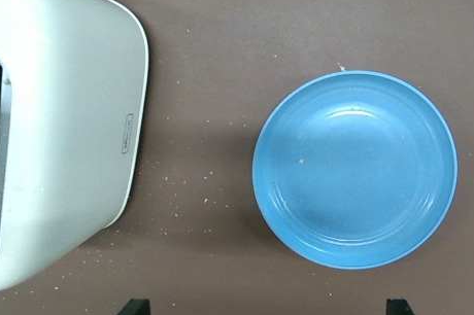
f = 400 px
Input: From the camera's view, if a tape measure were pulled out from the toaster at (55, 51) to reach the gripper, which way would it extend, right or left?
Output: Right
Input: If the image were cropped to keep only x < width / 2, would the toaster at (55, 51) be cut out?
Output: No
